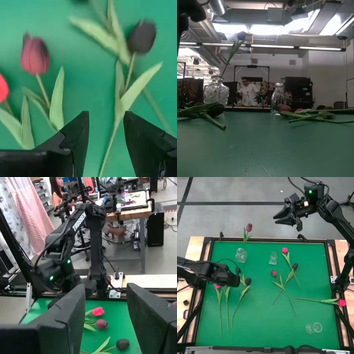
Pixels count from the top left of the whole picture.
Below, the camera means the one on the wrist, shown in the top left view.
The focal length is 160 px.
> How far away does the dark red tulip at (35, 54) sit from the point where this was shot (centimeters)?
16.2
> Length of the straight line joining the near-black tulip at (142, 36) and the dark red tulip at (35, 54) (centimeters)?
13.0
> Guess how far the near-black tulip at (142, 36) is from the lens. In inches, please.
7.8
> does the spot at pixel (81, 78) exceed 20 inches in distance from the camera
no
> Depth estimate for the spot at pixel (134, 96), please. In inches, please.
8.8
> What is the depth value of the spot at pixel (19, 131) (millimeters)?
219
